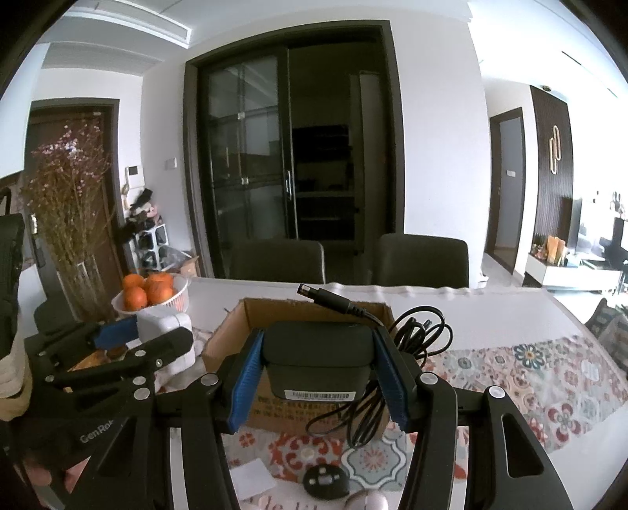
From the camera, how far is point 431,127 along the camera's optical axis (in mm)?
1167

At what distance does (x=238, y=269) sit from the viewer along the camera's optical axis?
87.4cm

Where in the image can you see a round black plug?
[326, 481]

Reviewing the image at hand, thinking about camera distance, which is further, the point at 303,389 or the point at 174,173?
the point at 174,173

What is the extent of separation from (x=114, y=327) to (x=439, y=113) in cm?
167.0

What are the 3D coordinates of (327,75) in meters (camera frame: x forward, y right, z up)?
(1.326, 0.073, 1.396)

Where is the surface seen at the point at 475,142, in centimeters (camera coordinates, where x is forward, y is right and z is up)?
(113.5, 99.7, 80.8)

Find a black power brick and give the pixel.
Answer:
[318,361]

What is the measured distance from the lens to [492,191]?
281.5 centimetres

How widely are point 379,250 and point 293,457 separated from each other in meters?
0.779

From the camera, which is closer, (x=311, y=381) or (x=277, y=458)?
(x=311, y=381)

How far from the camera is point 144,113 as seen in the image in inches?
55.27

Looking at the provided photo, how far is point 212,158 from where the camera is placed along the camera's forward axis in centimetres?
161.0

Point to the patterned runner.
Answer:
(550, 385)

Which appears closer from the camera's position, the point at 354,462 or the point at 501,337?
the point at 354,462

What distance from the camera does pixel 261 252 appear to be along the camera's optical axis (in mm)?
859

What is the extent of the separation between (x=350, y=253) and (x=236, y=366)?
178.9 centimetres

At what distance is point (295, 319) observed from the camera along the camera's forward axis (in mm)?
370

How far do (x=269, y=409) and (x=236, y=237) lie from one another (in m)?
1.733

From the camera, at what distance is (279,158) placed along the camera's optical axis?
1.538m
